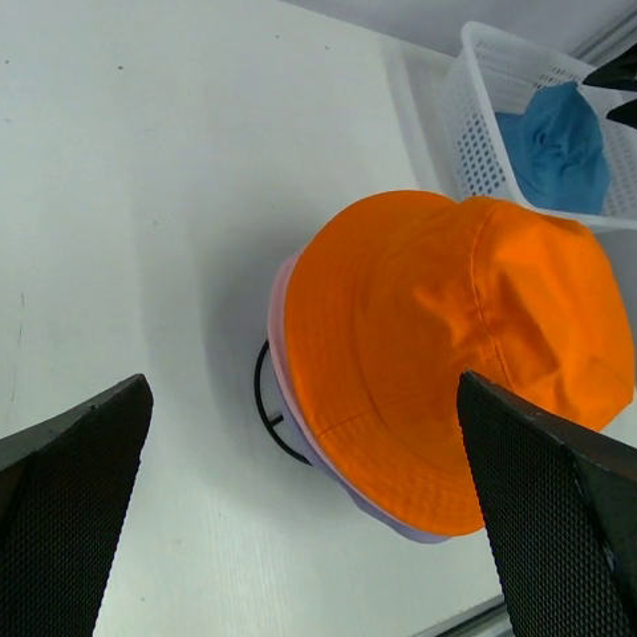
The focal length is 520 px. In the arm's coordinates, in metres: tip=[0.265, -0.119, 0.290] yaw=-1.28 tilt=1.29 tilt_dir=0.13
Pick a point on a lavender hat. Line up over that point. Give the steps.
Lavender hat: at (408, 530)
Where the gripper would land: (121, 463)
Offset right in the image ≈ 0.161 m
Offset up in the image ≈ -0.046 m
Image right, in the arm's axes = (cos(yaw), sin(yaw)) = (cos(-1.28), sin(-1.28)) = (0.287, -0.958)
Image up, in the arm's axes = (-sin(yaw), cos(yaw)) = (0.958, 0.287)
Move = offset right × image right + offset up × image up = 0.161 × (0.287, -0.958) + (-0.046) × (0.958, 0.287) = (0.002, -0.167) m
Goal = tip + move = (0.265, -0.119) + (0.002, -0.167) = (0.267, -0.286) m
Length of the move = √(0.002² + (-0.167)²) = 0.167 m
Lined up before moving (within 0.02 m)? 0.167 ≥ 0.02, so no
